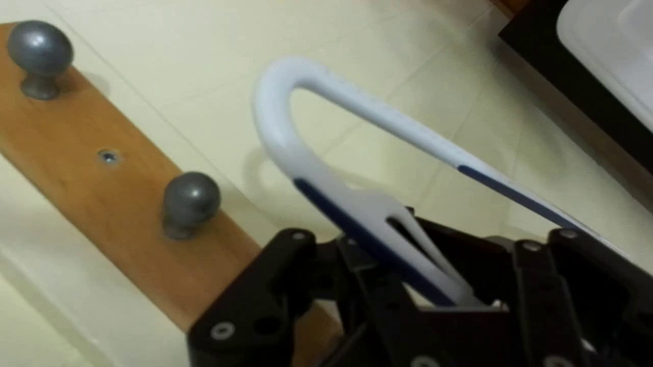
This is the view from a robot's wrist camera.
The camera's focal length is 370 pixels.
Looking at the point at (349, 51) and the point at (212, 27), what sits nearer the lens is the point at (212, 27).
Looking at the point at (133, 268) and the point at (419, 171), what sits nearer the lens is the point at (133, 268).
Looking at the point at (460, 62) and the point at (471, 152), what sits nearer the lens is the point at (471, 152).
The Euclidean distance from the point at (419, 171) to the point at (133, 268) measures 27.2 centimetres.
Judging by eye, the point at (83, 352) is 13.9 centimetres from the camera.
The actual distance between the point at (83, 352) and the point at (349, 51) is close to 37.7 centimetres.
